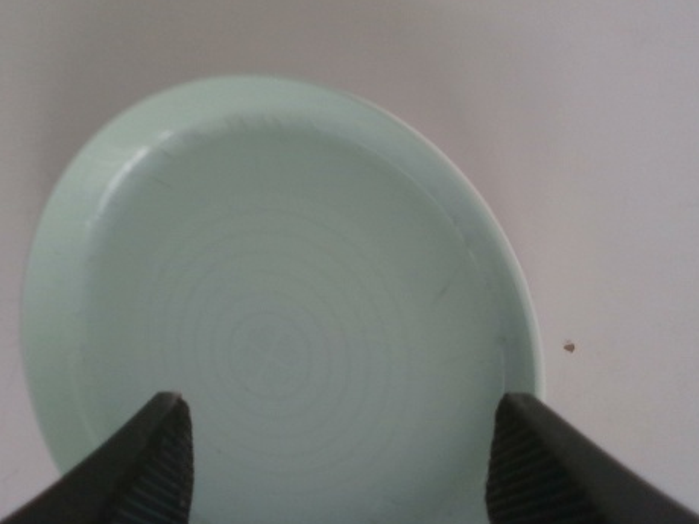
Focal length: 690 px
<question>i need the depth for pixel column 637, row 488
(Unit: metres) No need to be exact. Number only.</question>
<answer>0.09</answer>
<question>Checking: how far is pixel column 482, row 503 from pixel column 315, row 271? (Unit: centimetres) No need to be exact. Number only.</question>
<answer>9</answer>
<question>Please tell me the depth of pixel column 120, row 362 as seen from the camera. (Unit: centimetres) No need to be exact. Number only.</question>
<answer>25</answer>
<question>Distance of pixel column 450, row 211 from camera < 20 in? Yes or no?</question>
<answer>Yes.</answer>
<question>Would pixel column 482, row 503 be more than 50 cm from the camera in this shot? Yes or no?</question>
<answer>No.</answer>
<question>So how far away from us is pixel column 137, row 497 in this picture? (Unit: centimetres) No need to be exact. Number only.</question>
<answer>9</answer>
